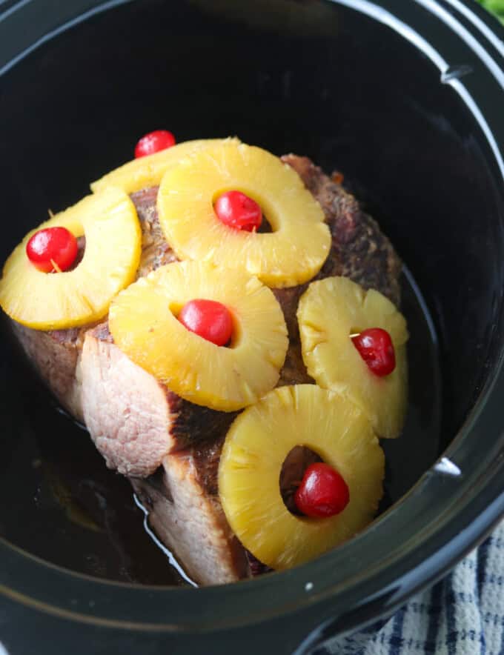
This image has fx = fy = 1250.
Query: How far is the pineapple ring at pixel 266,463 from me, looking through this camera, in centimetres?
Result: about 54.4 cm
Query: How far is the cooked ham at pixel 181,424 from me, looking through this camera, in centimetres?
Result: about 55.0 cm
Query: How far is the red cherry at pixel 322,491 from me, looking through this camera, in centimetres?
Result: about 54.6 cm
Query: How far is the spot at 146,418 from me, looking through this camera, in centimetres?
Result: about 56.0 cm
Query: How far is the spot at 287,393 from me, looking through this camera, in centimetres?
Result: about 55.8 cm
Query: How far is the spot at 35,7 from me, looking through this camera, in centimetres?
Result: about 66.8 cm
